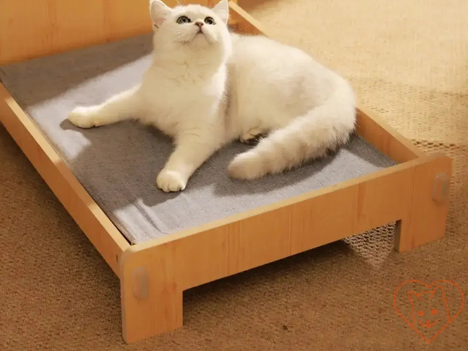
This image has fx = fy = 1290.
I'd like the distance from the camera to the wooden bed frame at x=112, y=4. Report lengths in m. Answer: 2.00 m
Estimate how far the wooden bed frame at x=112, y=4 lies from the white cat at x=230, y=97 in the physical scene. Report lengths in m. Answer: 0.33 m
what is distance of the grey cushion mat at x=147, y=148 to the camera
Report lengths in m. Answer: 1.75 m
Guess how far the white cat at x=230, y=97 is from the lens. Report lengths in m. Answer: 1.77 m
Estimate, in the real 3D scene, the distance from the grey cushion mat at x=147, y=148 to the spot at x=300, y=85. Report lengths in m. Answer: 0.22 m
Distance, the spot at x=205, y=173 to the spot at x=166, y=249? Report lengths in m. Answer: 0.19 m
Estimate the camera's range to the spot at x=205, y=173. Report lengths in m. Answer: 1.69 m
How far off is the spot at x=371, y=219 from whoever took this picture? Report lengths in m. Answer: 1.66 m
